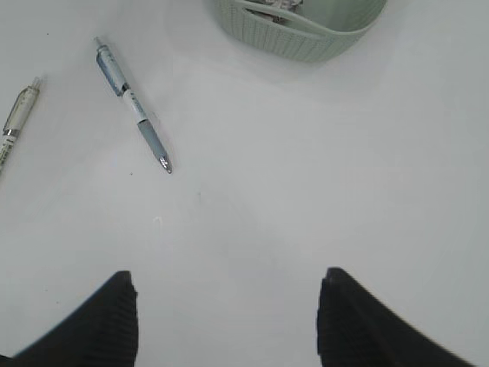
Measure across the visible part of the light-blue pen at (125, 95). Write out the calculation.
True size ≈ 14.7 cm
Endpoints: (96, 43), (169, 173)
Size in the image = √((169 - 96)² + (173 - 43)²) = 149 px
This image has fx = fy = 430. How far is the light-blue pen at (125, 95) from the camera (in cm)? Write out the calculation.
Depth = focal length · true size / size in the image = 430 · 14.7 / 149 = 42.4 cm
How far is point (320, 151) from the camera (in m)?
0.420
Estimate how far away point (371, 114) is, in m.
0.427
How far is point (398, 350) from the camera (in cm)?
7.8
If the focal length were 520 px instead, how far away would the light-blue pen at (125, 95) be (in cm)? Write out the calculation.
Depth = focal length · true size / size in the image = 520 · 14.7 / 149 = 51.3 cm
